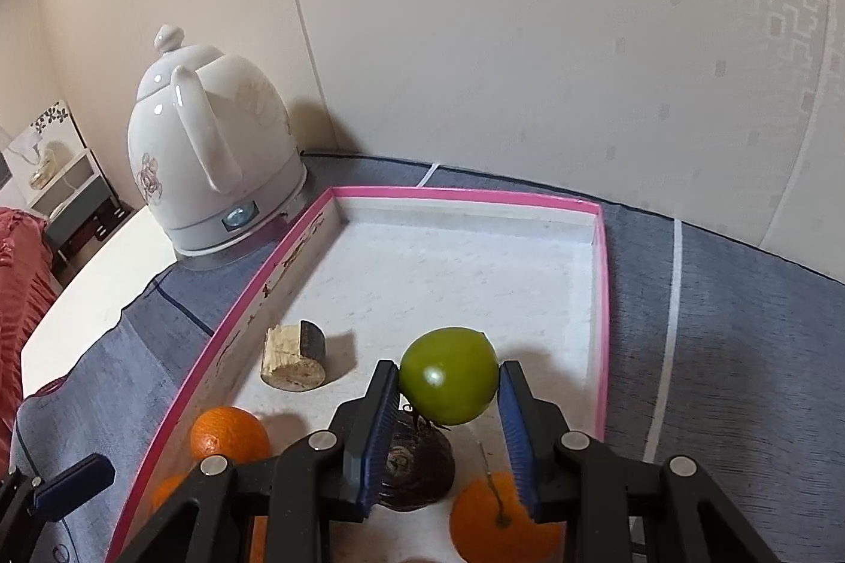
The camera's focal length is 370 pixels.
Input: Looking at the picture, what's the actual width of the green fruit in centimetres?
Output: The green fruit: about 3.0 centimetres.
Input: Need depth of the green fruit from the camera. Report lengths in centimetres.
Output: It's roughly 10.4 centimetres from the lens.
Input: Distance, the orange at pixel 497,539 to the green fruit at pixel 450,368 in centimetres?
Output: Around 5.8 centimetres.
